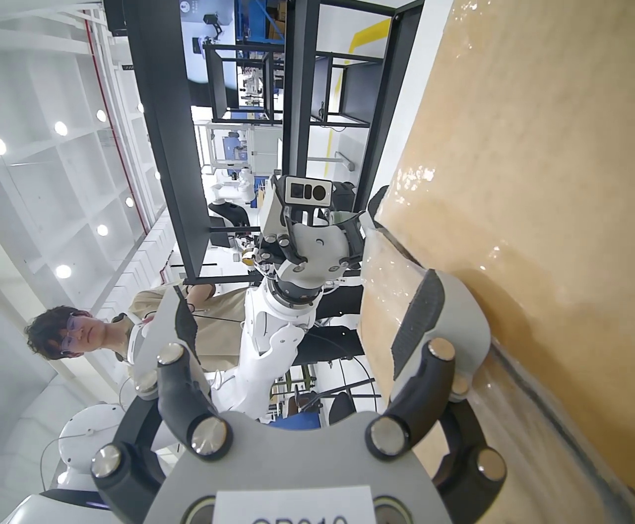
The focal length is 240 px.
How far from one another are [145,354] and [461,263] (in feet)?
0.41

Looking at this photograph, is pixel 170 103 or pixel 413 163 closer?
pixel 413 163

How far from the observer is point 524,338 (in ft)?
0.26

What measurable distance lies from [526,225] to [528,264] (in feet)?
0.04

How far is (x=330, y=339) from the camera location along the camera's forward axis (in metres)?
0.88

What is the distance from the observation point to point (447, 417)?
0.07 meters

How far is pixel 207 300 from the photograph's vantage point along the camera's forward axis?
0.93 meters

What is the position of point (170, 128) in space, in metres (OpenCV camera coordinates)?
(-0.327, -0.313, 0.536)

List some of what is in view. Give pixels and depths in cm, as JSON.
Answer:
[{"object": "taped cardboard", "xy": [520, 174], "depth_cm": 7.5}]

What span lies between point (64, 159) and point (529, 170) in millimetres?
5273

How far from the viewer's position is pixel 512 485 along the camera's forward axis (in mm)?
85

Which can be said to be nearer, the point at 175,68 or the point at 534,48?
the point at 534,48

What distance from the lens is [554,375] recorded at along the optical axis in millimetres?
70

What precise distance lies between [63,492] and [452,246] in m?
0.59

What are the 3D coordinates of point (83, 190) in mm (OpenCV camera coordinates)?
(-3737, -1210, 3725)

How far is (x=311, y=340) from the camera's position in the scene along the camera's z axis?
33.44 inches

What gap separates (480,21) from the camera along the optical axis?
80 millimetres

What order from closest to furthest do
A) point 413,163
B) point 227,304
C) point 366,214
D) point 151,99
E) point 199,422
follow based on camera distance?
point 199,422 < point 413,163 < point 366,214 < point 151,99 < point 227,304
